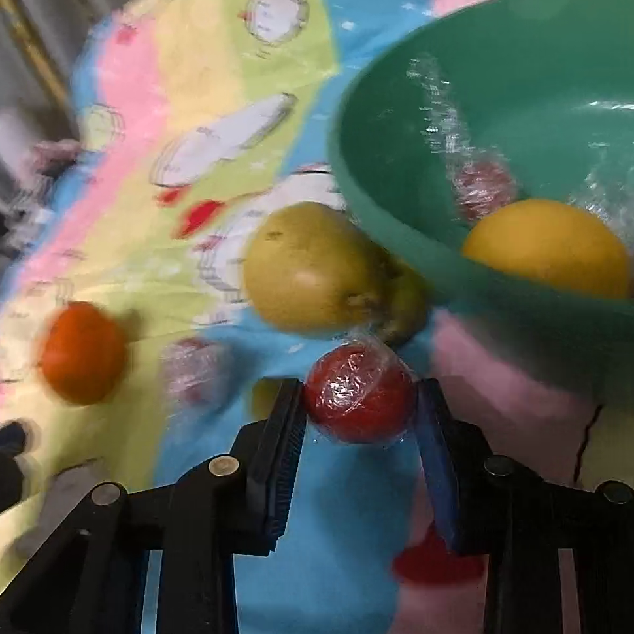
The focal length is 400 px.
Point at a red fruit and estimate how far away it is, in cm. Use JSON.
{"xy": [360, 395], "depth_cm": 11.0}
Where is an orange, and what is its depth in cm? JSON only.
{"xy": [84, 351], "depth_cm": 18.6}
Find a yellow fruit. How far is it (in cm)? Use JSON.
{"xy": [549, 242], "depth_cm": 9.9}
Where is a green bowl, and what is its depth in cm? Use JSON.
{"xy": [519, 88], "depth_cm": 18.7}
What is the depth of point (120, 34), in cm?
44.7
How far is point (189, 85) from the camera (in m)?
0.458
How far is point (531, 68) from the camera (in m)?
0.181
